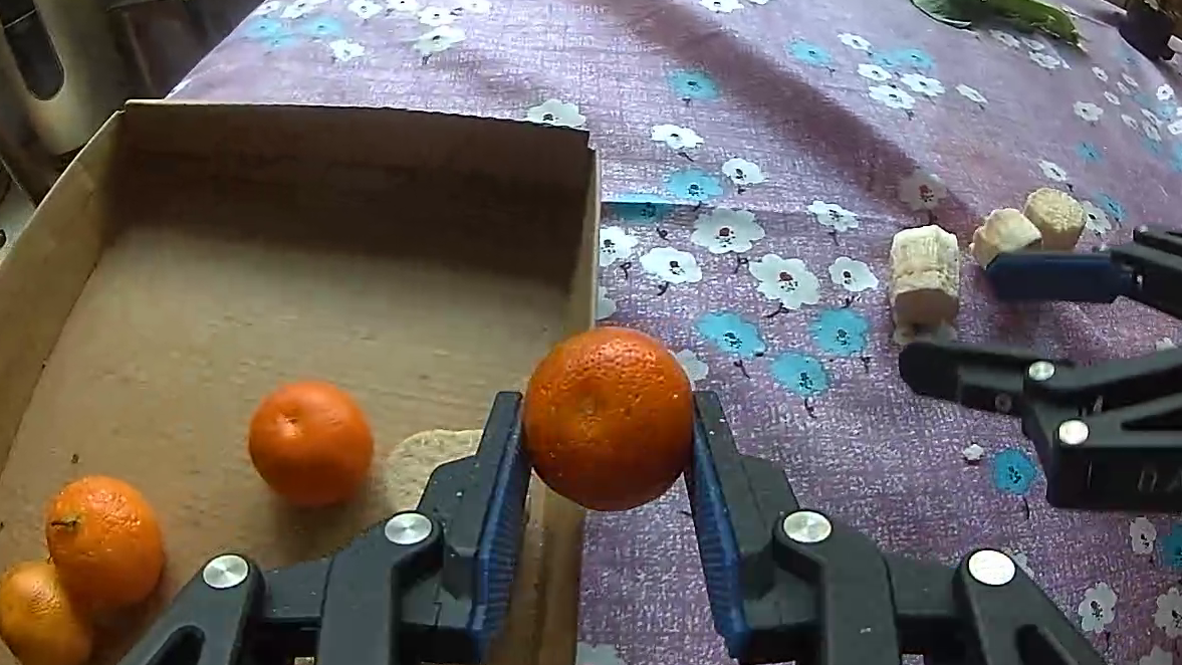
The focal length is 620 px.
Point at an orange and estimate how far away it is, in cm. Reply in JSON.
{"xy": [607, 416], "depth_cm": 10.3}
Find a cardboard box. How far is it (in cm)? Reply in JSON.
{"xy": [210, 257], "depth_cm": 19.6}
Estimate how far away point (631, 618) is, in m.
0.142
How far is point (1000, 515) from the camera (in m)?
0.160
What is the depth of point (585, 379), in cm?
10.7
